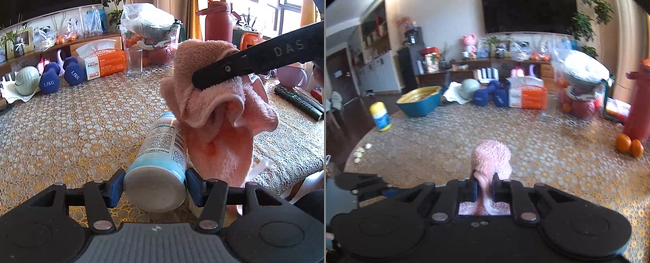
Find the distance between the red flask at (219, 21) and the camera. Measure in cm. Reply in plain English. Close to 48.8 cm.
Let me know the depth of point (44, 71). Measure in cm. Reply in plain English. Looks like 47.7 cm.
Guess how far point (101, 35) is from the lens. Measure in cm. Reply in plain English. Estimated at 147.5 cm.
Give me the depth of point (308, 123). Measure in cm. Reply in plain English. The camera is 31.9 cm from point (308, 123).
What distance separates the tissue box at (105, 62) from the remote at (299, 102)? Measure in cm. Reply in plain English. I'd say 55.8 cm.
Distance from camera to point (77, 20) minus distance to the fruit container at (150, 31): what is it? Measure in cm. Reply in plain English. Something like 91.0 cm.
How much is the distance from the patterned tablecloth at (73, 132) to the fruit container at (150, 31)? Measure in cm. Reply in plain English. I'd say 39.8 cm.
